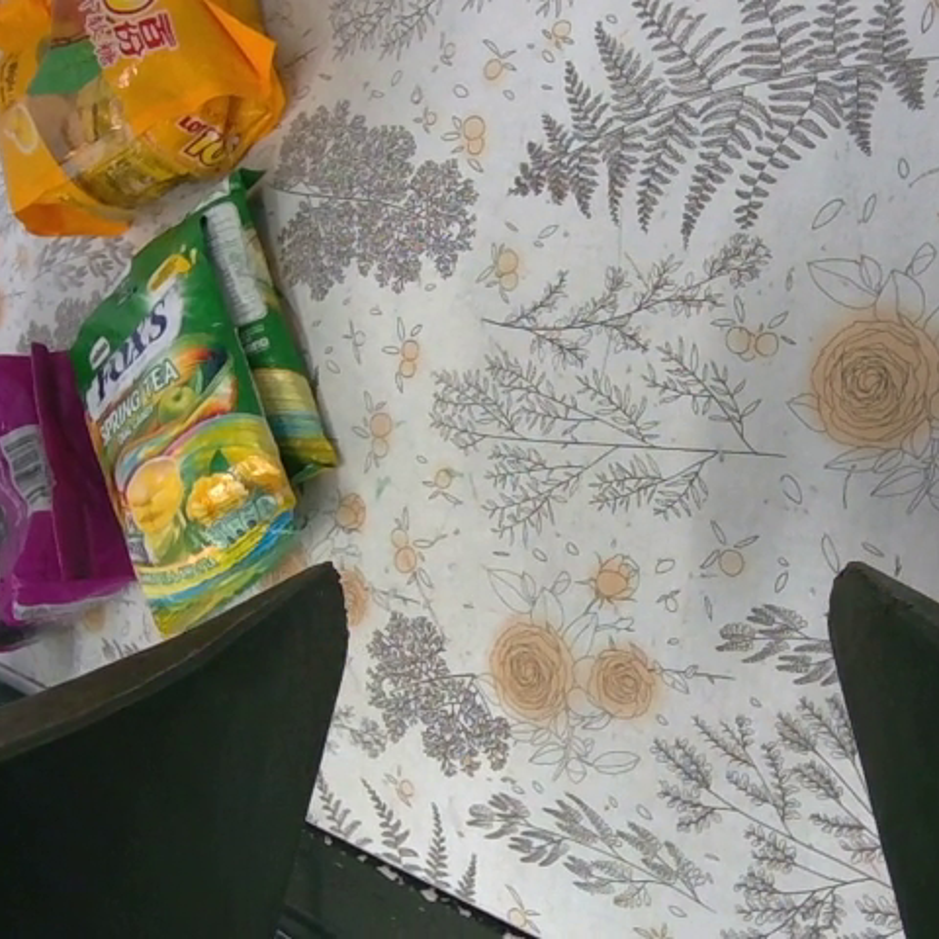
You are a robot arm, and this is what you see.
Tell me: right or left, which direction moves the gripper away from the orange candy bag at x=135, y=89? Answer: right
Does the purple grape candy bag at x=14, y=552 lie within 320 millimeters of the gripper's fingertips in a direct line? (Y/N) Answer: N
